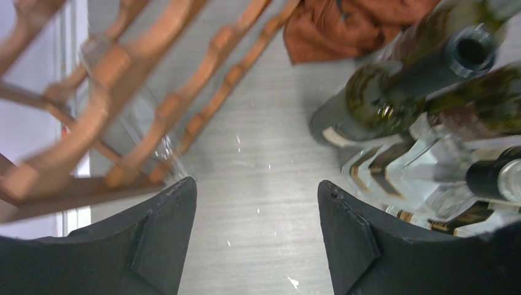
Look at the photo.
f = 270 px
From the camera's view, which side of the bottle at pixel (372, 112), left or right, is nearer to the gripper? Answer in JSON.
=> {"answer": "left"}
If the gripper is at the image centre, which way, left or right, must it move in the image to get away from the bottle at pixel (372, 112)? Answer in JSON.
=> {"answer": "left"}
